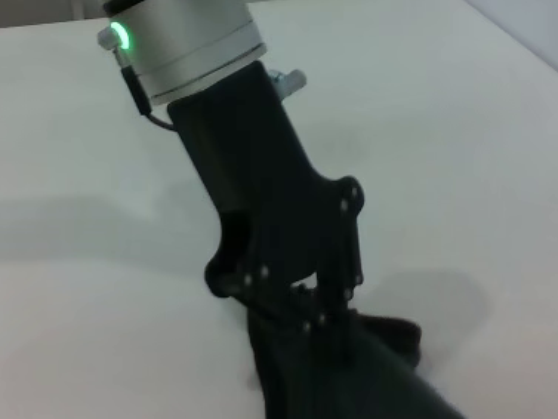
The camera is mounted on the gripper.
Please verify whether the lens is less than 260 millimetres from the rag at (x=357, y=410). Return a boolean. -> false
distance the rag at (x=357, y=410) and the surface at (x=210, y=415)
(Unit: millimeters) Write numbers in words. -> eighty-two millimetres
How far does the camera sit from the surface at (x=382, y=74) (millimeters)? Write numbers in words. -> seven hundred four millimetres
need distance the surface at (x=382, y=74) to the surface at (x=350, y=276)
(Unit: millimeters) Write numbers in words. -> three hundred forty-nine millimetres
